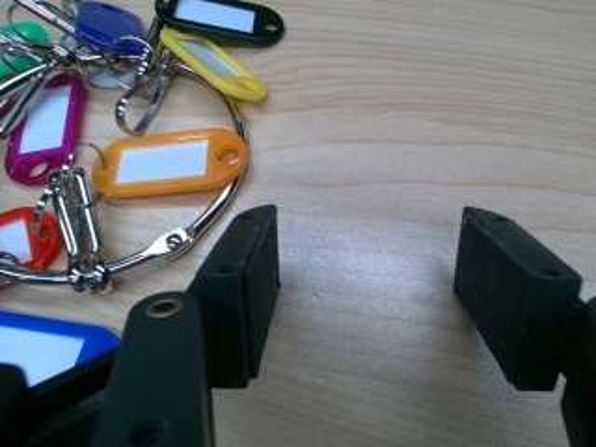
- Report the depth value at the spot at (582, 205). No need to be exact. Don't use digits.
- twelve centimetres
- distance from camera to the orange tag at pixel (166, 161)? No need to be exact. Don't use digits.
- thirteen centimetres
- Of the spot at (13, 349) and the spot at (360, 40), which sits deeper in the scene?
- the spot at (360, 40)
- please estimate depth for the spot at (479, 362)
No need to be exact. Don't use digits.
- ten centimetres
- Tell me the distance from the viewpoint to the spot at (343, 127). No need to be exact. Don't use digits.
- fourteen centimetres
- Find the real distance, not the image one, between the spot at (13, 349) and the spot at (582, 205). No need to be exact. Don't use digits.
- sixteen centimetres
